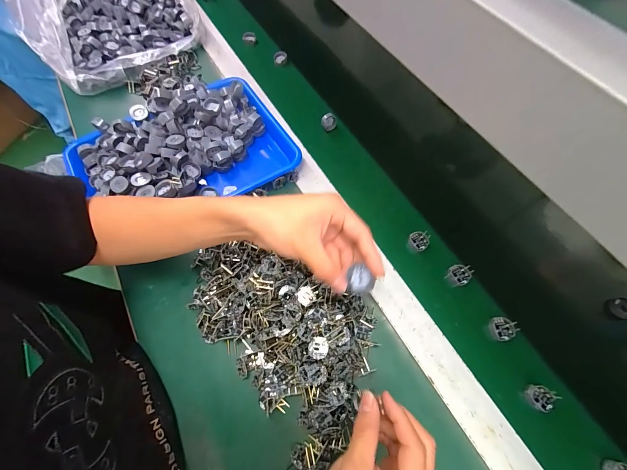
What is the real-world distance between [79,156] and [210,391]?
1.398ft

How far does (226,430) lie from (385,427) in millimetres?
182

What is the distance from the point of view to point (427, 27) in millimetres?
941

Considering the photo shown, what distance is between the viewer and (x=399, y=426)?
0.233 metres

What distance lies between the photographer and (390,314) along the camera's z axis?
0.377 meters

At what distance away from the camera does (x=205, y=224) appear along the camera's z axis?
0.950ft

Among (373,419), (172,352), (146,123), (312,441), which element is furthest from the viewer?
(146,123)

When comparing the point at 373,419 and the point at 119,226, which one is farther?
the point at 119,226

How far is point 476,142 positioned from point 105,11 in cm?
101.9

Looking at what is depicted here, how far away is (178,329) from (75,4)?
69.9cm

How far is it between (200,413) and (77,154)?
0.445 meters

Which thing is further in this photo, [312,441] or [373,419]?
[312,441]

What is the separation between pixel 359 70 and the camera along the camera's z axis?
58.21 inches

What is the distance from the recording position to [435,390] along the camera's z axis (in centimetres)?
33.6

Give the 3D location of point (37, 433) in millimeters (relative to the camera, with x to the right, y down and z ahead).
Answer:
(-185, 133, 189)

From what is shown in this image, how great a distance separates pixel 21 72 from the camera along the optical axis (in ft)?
2.903

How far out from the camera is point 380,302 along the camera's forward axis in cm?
38.6

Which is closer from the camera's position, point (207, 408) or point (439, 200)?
point (207, 408)

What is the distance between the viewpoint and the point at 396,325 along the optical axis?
370 millimetres

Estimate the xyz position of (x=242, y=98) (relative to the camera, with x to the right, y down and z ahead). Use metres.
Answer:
(-0.128, -0.245, 0.506)

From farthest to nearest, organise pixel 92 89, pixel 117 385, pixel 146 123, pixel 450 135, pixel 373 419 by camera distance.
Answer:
pixel 450 135 → pixel 92 89 → pixel 146 123 → pixel 117 385 → pixel 373 419

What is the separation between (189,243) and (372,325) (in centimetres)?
24.5

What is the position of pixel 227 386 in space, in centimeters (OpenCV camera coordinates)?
(-10.5, 18.5, 34.4)
